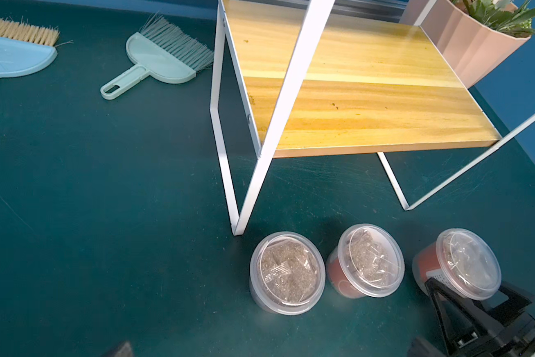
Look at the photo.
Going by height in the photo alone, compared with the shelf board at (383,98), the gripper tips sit lower.
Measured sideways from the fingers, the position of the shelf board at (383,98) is 0.117 metres to the right.
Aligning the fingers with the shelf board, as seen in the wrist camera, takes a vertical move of 0.034 metres up.
